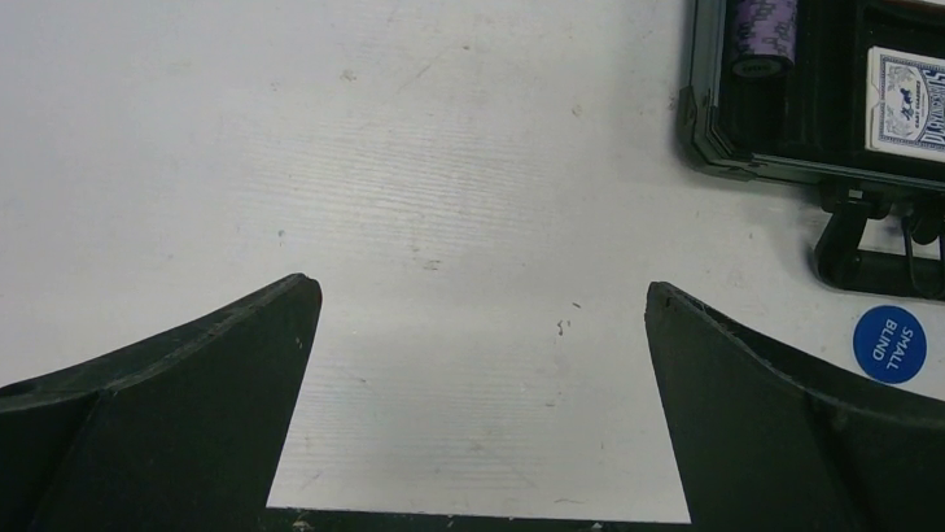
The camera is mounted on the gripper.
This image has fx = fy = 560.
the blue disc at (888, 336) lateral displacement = 25.2 cm to the right
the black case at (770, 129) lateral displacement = 16.6 cm to the right
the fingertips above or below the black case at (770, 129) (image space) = below
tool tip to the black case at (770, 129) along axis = 17.8 cm
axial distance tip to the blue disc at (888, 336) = 9.1 cm
